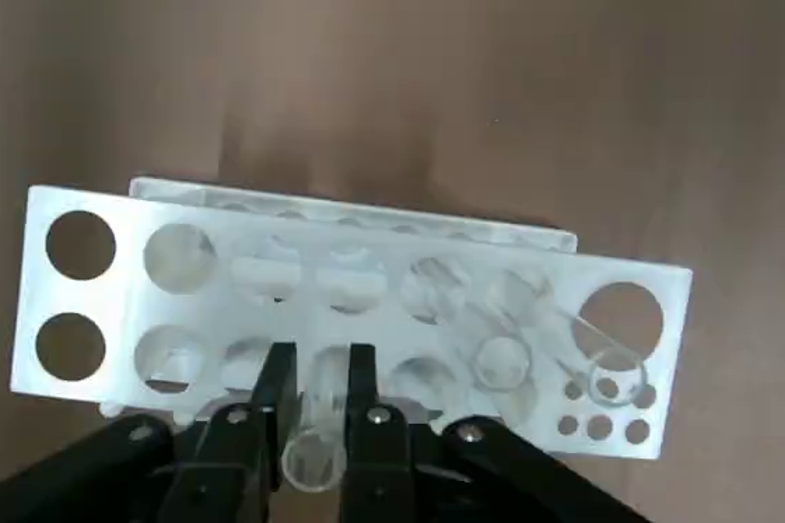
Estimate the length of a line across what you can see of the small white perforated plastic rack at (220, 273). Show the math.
True size ≈ 22.2 cm
Edges: (21, 284), (676, 359)
Size in the image = √((676 - 21)² + (359 - 284)²) = 659 px
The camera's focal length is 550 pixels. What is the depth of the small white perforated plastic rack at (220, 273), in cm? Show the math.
Distance = focal length × true size / size in the image = 550 × 22.2 / 659 = 18.5 cm
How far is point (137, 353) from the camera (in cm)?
17.9
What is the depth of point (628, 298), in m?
0.286
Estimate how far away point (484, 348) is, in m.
0.182
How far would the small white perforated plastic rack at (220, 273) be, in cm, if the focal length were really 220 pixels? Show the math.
Distance = focal length × true size / size in the image = 220 × 22.2 / 659 = 7.4 cm
